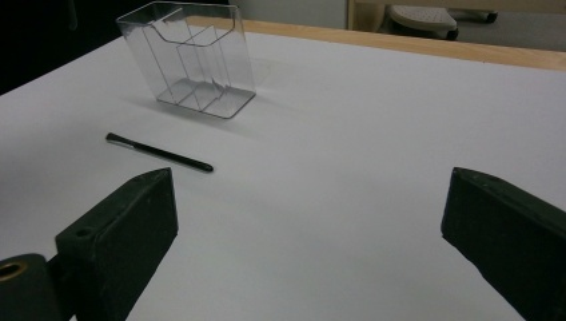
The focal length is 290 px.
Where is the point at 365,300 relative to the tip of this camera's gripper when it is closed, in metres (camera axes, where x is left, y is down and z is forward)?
(-0.042, 0.079, 0.064)

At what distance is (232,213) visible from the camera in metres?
0.235

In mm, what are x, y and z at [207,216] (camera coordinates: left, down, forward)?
(61, 45, 236)

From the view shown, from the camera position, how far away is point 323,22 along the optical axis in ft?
4.846

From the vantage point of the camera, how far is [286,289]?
0.614 feet

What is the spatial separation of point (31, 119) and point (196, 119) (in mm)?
236

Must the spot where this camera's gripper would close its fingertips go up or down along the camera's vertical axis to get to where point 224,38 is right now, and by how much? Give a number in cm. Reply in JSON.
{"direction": "up", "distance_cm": 12.4}

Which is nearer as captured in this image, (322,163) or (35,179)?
(322,163)

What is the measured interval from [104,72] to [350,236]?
17.86 inches

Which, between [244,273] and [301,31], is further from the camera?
[301,31]

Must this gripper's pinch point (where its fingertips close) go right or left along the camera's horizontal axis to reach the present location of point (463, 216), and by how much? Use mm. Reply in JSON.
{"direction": "right", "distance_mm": 44}

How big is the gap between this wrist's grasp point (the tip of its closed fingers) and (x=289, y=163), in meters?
0.155

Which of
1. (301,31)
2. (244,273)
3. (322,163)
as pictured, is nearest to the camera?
(244,273)

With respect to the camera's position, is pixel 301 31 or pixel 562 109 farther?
pixel 301 31

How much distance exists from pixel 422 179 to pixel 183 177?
8.25 inches

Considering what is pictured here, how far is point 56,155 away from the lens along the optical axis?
0.317 meters

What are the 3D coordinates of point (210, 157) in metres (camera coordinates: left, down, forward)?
(0.071, -0.003, 0.285)

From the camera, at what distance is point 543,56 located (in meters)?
0.377

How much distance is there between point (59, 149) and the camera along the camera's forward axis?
12.76 inches

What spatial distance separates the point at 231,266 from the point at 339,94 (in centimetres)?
22.5

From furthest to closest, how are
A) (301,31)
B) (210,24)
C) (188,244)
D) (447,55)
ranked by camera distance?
1. (301,31)
2. (447,55)
3. (210,24)
4. (188,244)

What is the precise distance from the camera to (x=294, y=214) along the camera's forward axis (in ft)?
0.745

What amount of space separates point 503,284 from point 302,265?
13.7cm

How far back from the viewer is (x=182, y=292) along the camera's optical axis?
19.4 cm

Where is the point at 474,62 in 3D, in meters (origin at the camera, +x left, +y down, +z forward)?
(-0.234, -0.119, 0.351)

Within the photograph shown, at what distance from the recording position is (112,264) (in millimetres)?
60

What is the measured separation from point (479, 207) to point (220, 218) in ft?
0.618
